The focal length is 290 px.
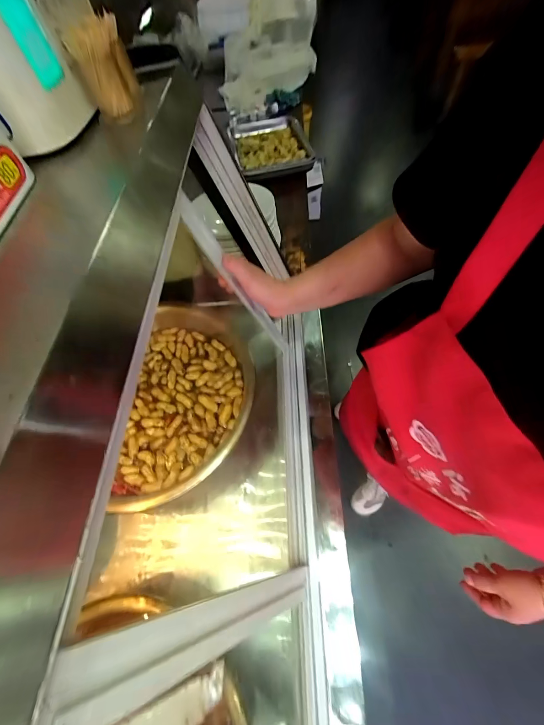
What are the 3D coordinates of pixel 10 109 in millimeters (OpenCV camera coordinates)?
(-231, -223, 254)

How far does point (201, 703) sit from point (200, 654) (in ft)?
0.09

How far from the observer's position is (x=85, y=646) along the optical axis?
15.9 cm

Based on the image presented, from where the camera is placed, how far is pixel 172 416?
1.856 feet

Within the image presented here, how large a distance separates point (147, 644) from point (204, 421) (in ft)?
1.24

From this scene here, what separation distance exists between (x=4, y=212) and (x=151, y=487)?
428mm

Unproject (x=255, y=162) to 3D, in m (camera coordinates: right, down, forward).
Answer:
(-0.055, -0.660, 0.950)

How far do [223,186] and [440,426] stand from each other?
0.51 m

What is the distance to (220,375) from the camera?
59.7cm

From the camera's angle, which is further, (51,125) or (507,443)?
(51,125)

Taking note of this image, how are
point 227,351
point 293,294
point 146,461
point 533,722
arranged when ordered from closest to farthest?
1. point 293,294
2. point 146,461
3. point 227,351
4. point 533,722

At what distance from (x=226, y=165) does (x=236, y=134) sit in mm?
757

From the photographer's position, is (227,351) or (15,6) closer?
(15,6)

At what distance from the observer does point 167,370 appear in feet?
2.04

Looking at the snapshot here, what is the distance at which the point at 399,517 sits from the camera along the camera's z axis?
1051 millimetres

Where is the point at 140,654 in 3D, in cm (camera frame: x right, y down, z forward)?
(-8.6, 19.1, 18.8)

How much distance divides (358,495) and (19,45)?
4.169 ft

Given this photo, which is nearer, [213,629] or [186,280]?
[213,629]

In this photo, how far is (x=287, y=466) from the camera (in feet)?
1.86

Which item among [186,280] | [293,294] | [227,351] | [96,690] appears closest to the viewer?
[96,690]

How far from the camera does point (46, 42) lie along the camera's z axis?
0.864 ft

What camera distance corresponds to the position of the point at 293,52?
1267 millimetres

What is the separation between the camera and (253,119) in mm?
1067
